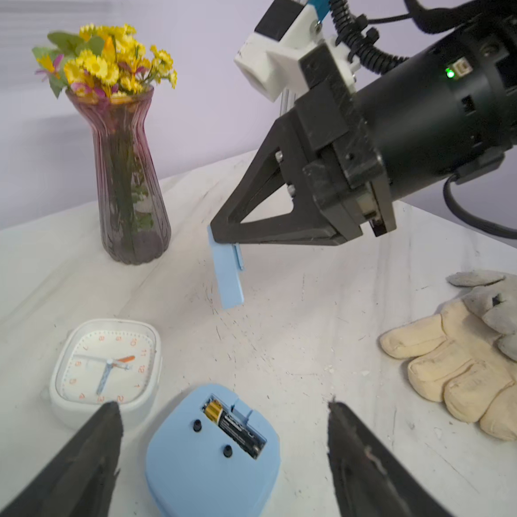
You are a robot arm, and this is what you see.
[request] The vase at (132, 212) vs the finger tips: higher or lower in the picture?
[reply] Higher
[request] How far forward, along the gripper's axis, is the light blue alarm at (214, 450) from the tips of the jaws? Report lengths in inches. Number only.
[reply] 2.9
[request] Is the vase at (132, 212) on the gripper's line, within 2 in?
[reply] No
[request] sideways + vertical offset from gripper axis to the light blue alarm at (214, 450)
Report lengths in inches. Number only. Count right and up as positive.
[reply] (-0.4, -5.5)
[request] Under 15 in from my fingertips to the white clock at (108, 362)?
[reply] Yes
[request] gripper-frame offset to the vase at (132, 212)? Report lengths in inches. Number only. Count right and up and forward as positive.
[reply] (-4.9, -1.9, 12.3)
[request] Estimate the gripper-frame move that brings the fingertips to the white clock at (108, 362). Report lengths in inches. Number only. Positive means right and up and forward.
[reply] (-4.3, -4.9, 5.6)
